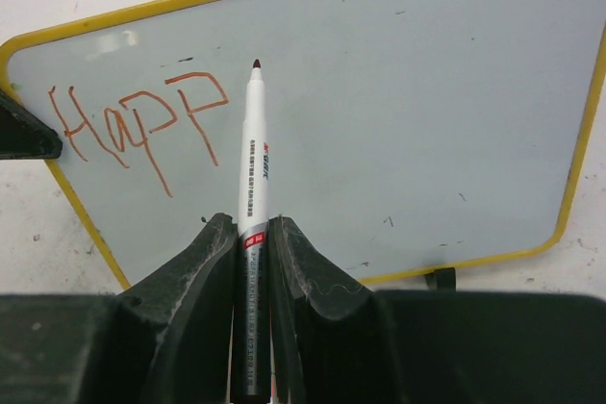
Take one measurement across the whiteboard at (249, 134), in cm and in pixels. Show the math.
Actual size ≈ 29.7 cm
Edges: (51, 167), (602, 76)
Size in the image = √((602 − 51)² + (167 − 76)²) = 558 px
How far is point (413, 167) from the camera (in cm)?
24.0
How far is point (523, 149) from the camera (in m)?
0.236
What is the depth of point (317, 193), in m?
0.249
